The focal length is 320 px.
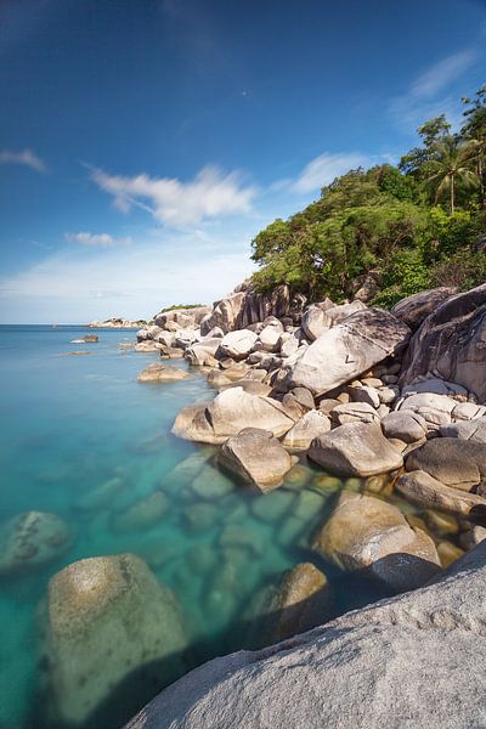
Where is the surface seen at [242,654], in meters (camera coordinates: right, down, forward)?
(0.00, 2.23, 2.45)

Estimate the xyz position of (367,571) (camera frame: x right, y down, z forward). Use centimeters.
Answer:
(151, 251, 386)

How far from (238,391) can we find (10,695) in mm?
6132

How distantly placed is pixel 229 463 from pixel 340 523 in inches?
108

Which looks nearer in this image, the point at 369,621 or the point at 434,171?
the point at 369,621

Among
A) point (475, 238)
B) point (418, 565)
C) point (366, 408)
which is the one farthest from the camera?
point (475, 238)

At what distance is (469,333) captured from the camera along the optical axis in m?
7.70

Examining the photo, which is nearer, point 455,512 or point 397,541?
point 397,541

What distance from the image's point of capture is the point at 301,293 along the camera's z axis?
23.1m

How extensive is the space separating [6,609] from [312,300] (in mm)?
21202

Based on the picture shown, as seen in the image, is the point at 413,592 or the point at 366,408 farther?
the point at 366,408

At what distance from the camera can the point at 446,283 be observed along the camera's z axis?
12617mm

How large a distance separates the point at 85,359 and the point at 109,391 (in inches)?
585

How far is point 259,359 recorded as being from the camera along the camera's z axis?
16.5 meters

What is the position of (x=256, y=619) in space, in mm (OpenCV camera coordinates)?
(157, 2869, 3588)

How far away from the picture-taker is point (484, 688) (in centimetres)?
136

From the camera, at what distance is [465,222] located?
53.5 feet

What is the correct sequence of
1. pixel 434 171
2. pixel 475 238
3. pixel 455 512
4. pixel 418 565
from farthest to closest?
pixel 434 171
pixel 475 238
pixel 455 512
pixel 418 565

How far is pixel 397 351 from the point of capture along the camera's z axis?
10078mm

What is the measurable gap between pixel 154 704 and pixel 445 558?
3758mm

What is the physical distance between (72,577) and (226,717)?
122 inches

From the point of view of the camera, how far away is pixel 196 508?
18.7ft

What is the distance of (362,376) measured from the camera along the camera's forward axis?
10.1 meters
